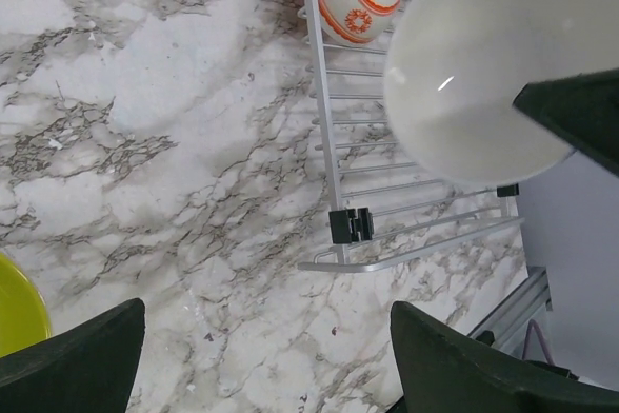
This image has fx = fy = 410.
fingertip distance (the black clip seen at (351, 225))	22.5 cm
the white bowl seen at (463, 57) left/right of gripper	right
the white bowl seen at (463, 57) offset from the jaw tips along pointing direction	15.8 cm
